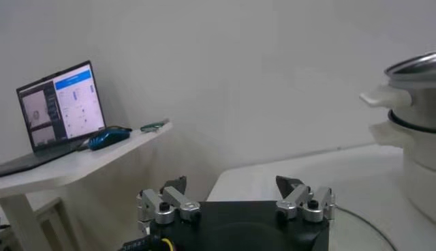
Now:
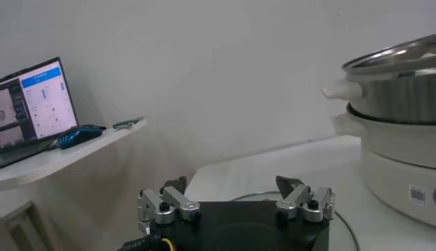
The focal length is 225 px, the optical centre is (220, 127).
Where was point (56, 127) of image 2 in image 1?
[85, 127]
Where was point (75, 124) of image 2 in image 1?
[102, 125]
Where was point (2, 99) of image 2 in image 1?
[37, 100]
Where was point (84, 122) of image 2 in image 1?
[111, 123]
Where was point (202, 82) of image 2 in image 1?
[227, 85]
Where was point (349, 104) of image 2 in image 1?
[391, 112]
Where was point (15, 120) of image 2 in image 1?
[48, 120]
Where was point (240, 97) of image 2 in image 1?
[266, 102]
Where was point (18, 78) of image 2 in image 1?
[52, 80]
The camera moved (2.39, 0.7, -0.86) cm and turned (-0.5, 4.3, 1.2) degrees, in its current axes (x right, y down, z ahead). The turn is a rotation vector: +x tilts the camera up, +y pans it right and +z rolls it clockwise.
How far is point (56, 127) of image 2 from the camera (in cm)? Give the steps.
Same point in image 1: (85, 127)
Lens distortion: small
Without the rotation = (85, 127) rotated by (0.5, -4.3, -1.2) degrees = (61, 128)
Disparity in x = 61 − 56 = 5 px, too small to triangulate
Depth ≈ 72.1 cm
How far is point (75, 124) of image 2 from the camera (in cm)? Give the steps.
Same point in image 1: (102, 125)
Lens distortion: small
Without the rotation = (102, 125) rotated by (0.5, -4.3, -1.2) degrees = (79, 126)
Disparity in x = 79 − 75 = 4 px, too small to triangulate
Depth ≈ 70.7 cm
